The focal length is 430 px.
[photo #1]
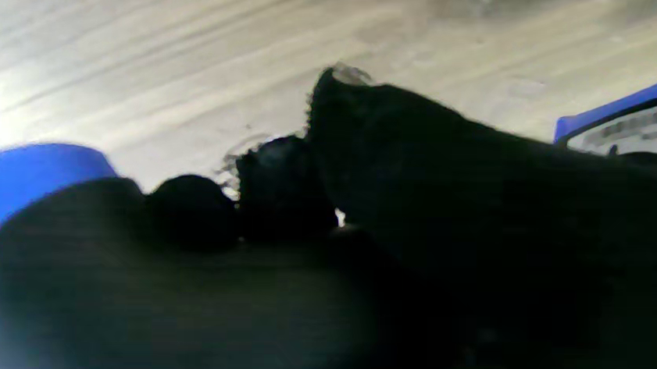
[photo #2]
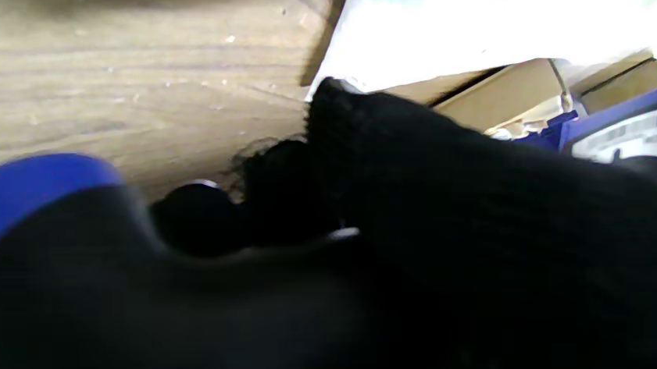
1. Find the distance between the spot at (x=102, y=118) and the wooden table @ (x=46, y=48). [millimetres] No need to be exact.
Best guess: 40mm.
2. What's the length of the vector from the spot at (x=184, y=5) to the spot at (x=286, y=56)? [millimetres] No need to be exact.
Best guess: 46mm.
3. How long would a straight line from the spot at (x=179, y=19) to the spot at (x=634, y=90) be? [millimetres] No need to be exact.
About 470mm, straight-line.
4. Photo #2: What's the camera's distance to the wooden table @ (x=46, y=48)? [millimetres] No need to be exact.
I'd say 104mm.
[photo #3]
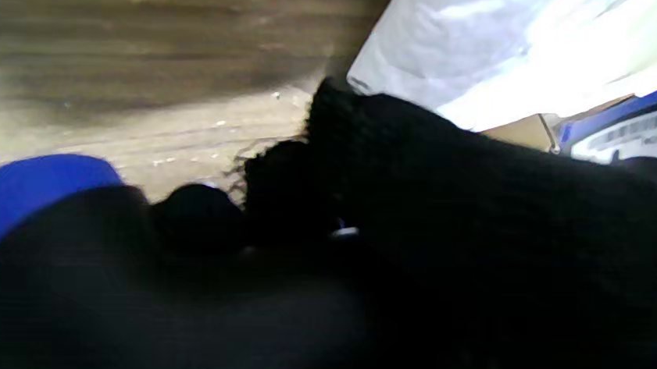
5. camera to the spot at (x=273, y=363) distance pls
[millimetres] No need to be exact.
Estimated at 66mm.
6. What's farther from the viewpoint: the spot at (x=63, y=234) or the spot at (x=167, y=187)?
Farther: the spot at (x=167, y=187)
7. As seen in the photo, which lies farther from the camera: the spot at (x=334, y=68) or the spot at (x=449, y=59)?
The farther one is the spot at (x=334, y=68).
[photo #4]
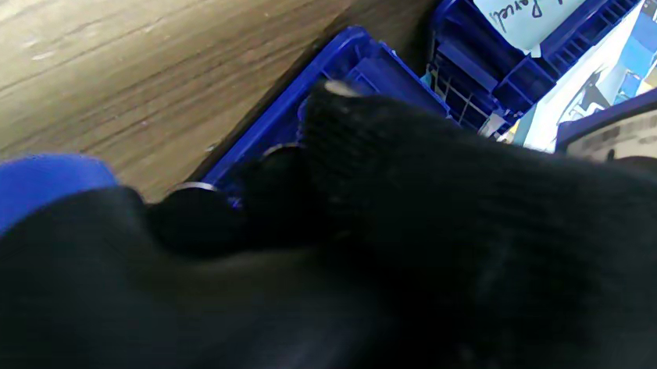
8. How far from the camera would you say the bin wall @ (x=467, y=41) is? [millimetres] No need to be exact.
It's 401mm away.
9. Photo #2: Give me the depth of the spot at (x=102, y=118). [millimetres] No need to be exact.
About 142mm from the camera.
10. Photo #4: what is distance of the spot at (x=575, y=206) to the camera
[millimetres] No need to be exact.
The camera is 66mm from the spot at (x=575, y=206).
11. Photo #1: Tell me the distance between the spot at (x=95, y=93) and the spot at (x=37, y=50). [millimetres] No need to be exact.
Roughly 19mm in a straight line.
